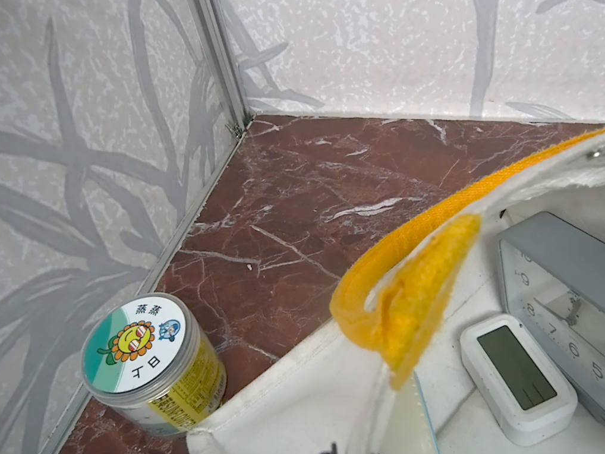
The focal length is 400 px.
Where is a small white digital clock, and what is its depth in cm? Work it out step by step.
Location: (516, 369)
Edge pixels: (483, 397), (549, 358)
Size in the image = √((549 − 483)² + (397 − 358)²) = 77 px
True size ≈ 5.8 cm
Distance = focal length × true size ÷ size in the image = 400 × 5.8 ÷ 77 = 30.1 cm
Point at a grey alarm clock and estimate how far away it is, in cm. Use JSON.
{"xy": [604, 290], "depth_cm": 23.8}
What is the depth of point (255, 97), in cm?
66.8
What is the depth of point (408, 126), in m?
0.589
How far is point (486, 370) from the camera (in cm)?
31.1
